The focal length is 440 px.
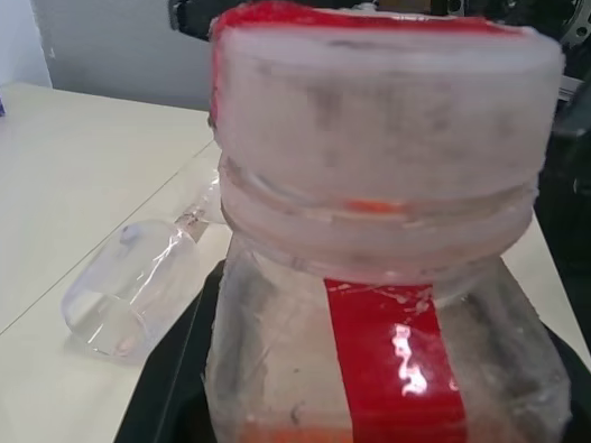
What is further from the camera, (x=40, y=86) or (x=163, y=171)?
(x=40, y=86)

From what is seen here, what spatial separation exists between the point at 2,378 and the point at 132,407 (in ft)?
0.882

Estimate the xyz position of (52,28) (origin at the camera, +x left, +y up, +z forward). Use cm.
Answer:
(42.9, 34.1, 78.4)

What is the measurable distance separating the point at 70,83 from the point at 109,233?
1.898ft

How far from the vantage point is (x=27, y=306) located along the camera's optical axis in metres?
0.320

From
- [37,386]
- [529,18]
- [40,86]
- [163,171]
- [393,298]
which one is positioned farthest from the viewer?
[40,86]

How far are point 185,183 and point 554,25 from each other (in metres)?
0.414

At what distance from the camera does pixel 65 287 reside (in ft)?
1.102

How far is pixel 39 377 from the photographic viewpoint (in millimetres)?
271

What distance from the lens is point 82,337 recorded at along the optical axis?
0.952 ft

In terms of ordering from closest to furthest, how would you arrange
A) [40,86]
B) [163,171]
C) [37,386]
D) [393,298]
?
[393,298], [37,386], [163,171], [40,86]

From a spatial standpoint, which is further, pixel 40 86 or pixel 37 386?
pixel 40 86

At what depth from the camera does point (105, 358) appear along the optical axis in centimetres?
28.3

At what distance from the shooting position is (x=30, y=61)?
2.592 ft

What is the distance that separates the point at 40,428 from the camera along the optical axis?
24.2cm

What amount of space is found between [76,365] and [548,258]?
0.391 m

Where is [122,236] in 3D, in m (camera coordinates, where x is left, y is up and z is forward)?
(0.128, -0.011, 0.331)

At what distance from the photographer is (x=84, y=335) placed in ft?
0.955

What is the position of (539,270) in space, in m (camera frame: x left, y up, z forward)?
(-0.215, -0.043, 0.379)

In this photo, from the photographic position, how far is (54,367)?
27.7 centimetres

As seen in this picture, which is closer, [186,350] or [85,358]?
[186,350]

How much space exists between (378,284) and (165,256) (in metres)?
0.312

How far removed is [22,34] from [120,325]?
70.1cm
